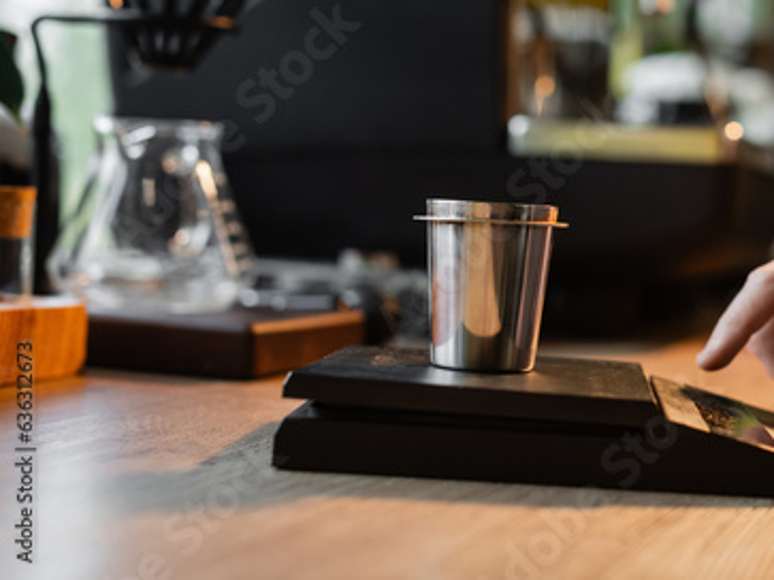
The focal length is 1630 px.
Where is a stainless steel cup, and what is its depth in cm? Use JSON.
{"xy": [487, 282], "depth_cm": 69.9}
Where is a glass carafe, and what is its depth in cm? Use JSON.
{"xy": [154, 222], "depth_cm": 91.2}
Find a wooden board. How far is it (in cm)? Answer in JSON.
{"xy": [220, 340], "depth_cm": 83.9}
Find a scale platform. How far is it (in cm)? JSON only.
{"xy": [534, 427], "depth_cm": 65.9}
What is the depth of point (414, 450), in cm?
65.7
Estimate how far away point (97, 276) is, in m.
0.917
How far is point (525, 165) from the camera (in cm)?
104.6
